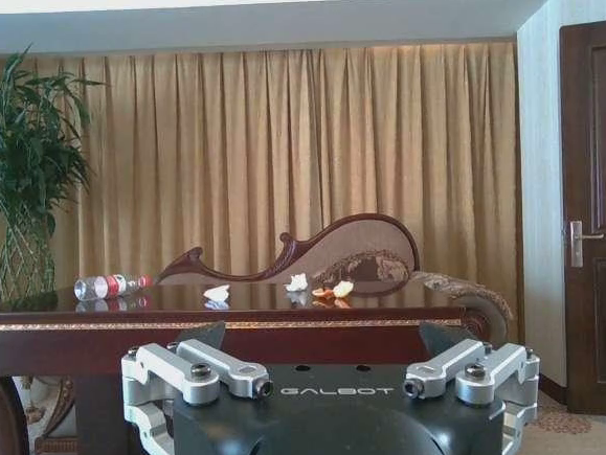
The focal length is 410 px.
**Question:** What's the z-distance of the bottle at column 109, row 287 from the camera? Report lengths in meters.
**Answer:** 1.114 meters

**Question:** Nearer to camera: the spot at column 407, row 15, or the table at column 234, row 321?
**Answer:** the table at column 234, row 321

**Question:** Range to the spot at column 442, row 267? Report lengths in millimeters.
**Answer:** 3057 millimeters

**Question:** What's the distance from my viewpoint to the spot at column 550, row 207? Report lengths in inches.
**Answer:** 91.1 inches

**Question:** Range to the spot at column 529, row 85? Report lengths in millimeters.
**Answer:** 2521 millimeters

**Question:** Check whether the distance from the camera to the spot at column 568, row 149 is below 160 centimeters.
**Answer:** no

